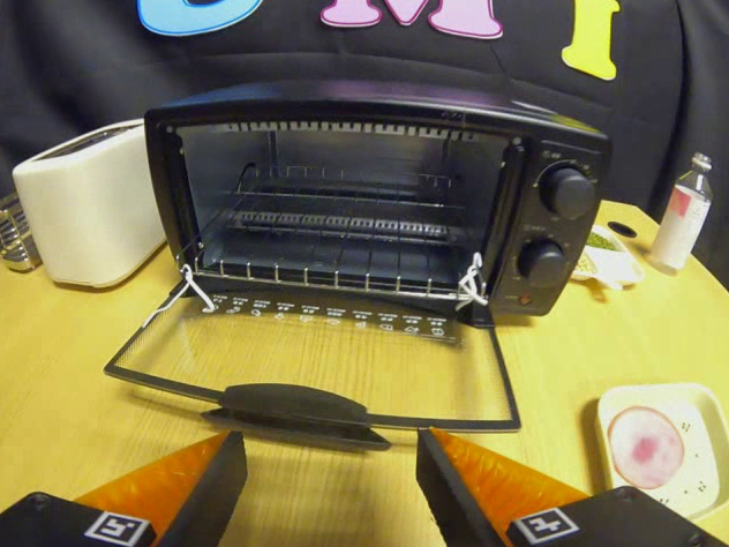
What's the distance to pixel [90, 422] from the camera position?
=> I'd estimate 19.6 cm.
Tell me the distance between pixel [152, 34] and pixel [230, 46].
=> Looks like 18.2 cm.
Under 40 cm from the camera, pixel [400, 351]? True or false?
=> true
